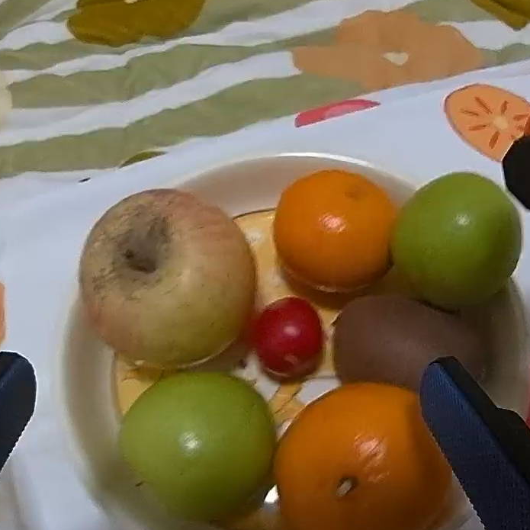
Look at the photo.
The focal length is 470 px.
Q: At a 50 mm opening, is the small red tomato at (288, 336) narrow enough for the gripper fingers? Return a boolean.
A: true
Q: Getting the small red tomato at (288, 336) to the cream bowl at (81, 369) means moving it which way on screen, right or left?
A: left
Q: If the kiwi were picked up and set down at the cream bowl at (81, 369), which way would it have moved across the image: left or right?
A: left
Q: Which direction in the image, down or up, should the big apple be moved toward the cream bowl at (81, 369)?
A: down
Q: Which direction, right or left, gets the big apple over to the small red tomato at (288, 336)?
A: right
